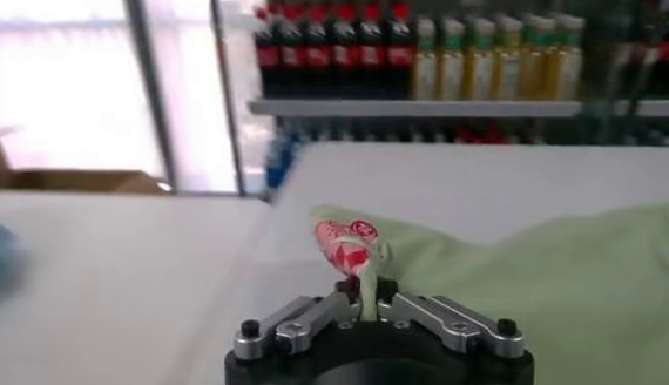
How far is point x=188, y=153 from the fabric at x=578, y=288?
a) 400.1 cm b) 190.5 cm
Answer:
b
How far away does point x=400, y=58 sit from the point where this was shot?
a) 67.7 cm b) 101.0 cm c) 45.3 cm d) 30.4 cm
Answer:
b
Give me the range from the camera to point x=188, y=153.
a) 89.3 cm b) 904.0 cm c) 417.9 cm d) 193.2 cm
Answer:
d
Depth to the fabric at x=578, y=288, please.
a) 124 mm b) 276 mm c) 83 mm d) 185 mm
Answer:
b
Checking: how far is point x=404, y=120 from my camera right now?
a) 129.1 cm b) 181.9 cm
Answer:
a
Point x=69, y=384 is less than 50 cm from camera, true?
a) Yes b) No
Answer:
a
